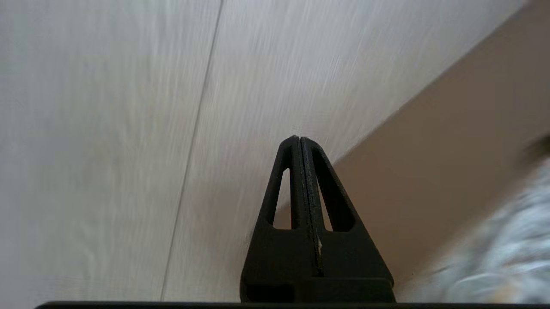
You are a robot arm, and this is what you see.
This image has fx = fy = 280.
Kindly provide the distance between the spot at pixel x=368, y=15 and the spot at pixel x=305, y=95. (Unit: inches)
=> roughly 3.3 inches
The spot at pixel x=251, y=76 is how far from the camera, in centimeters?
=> Roughly 21.8 centimeters.
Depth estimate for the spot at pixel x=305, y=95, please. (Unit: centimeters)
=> Estimated at 23.0 centimeters.
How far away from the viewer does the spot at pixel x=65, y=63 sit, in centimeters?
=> About 19.0 centimeters.
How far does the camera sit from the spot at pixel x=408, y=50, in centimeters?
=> Approximately 24.2 centimeters.
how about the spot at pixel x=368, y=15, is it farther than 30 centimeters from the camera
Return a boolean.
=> false
